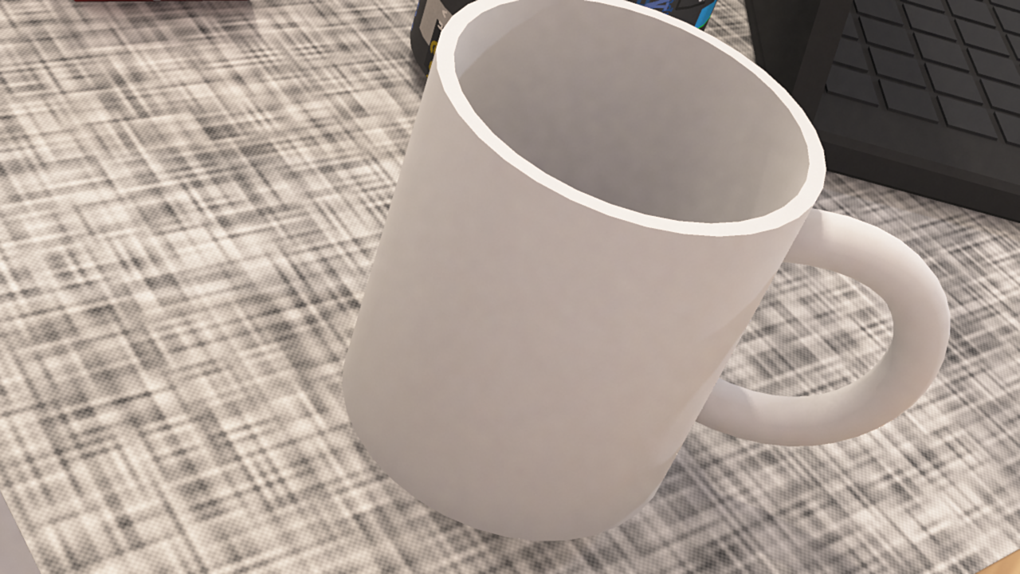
Depth-wise, the mug near <587, 306> or the spot at pixel <829, 103>: which comes first?
the mug near <587, 306>
what is distance between the mug near <587, 306> and the spot at pixel <877, 72>
No need to be exact. Say it as you would aloud.
twenty-three centimetres
Which is nearest the camera out of the spot at pixel <746, 425> and the spot at pixel <630, 376>?
the spot at pixel <630, 376>
